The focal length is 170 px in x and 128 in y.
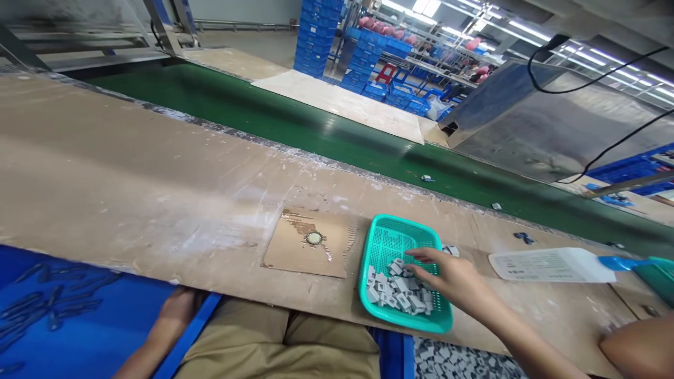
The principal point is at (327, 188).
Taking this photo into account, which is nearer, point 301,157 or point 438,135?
point 301,157

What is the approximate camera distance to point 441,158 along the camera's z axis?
71.3cm

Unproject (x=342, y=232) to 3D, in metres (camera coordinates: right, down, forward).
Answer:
(0.030, 0.119, 0.345)

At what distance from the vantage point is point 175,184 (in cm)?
32.7

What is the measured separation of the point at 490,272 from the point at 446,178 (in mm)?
391

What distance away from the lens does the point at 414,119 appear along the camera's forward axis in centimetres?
96.0

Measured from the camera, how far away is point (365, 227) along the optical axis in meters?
0.368

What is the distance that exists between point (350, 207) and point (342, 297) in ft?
0.726

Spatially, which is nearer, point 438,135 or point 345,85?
point 438,135

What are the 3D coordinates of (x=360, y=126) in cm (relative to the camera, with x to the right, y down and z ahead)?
(13.5, -34.4, 69.5)

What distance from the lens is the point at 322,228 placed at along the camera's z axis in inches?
13.41

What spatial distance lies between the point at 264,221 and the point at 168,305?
0.264 meters

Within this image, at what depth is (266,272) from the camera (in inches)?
10.74

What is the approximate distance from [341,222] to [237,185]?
24.9 cm

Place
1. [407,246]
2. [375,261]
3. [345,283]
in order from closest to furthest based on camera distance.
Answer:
[345,283] < [375,261] < [407,246]

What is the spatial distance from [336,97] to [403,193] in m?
0.726

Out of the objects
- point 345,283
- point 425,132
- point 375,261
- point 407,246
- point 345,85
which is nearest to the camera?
point 345,283

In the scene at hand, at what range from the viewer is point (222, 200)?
1.100 ft

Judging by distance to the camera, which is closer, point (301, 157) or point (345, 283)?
point (345, 283)

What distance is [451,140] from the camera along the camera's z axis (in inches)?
32.95

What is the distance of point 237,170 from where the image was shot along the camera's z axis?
385 millimetres

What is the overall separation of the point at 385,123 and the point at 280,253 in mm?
823

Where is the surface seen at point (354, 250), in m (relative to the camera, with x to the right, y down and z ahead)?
(0.053, 0.163, 0.334)
